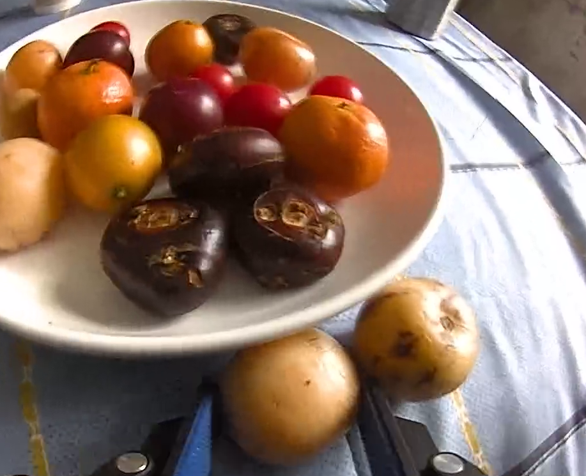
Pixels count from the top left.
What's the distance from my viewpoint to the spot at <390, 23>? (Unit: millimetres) 387
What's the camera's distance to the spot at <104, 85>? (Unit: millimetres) 147
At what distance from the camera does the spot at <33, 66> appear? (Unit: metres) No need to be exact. 0.16
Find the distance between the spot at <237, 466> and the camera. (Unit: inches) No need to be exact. 4
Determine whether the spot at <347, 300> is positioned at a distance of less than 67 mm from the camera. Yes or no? no
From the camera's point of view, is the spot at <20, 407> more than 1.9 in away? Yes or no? yes
